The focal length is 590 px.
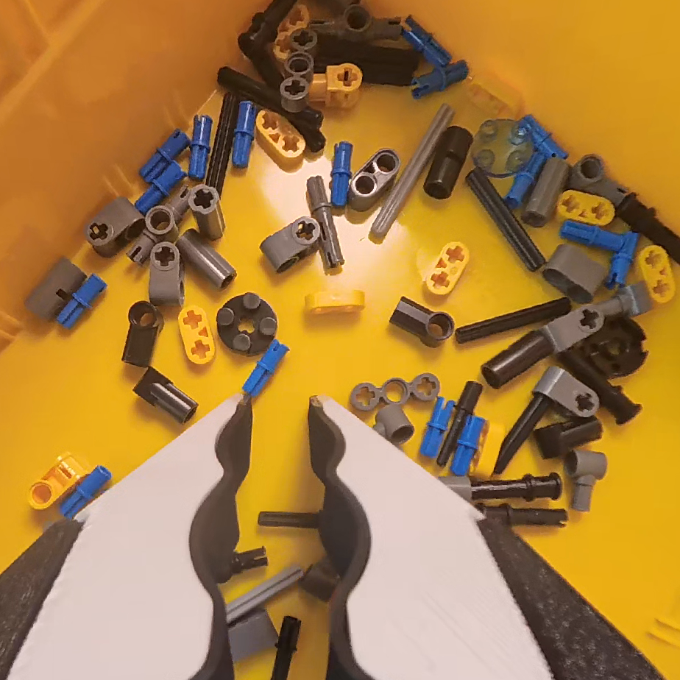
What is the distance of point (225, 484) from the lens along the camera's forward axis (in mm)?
98

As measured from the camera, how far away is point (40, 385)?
0.490 feet

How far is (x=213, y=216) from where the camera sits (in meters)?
0.152

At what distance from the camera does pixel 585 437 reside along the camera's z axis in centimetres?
15.5

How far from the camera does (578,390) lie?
15.8 cm

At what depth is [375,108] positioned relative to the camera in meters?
0.177

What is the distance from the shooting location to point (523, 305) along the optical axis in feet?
0.555

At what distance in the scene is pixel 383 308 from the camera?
16.4 centimetres
